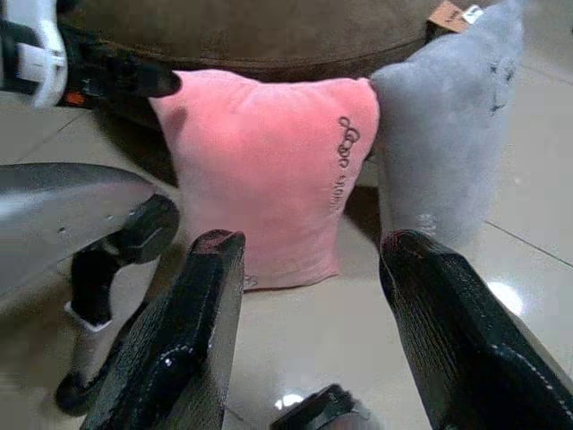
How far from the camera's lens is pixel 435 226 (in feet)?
1.832

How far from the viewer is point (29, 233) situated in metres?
0.284

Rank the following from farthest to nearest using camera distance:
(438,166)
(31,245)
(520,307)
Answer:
(520,307) > (438,166) > (31,245)

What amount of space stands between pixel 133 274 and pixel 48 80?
0.267 metres

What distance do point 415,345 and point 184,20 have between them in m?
0.465

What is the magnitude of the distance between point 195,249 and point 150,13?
46.2 cm

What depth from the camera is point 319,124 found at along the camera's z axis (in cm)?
41.4

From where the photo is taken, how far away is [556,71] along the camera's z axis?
96.1 centimetres

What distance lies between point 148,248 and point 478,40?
47.6 centimetres

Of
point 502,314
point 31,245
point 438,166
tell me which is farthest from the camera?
point 438,166

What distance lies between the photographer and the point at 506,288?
64.6 centimetres

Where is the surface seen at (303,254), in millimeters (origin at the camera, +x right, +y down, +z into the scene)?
(27, 66, 549)

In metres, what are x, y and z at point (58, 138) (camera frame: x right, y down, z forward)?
(-0.518, -0.166, 0.839)

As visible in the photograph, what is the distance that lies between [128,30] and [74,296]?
33.4 cm

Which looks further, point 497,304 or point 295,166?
point 295,166

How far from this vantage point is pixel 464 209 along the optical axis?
1.811 feet

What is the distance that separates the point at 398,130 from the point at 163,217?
1.004ft

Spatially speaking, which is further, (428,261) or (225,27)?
(225,27)

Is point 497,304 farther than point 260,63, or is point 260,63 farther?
point 260,63

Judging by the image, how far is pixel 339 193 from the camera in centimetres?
47.9

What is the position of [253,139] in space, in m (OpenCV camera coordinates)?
(-0.034, -0.079, 0.404)

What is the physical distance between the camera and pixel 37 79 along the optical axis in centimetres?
24.9

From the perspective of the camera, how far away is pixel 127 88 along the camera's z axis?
296 mm
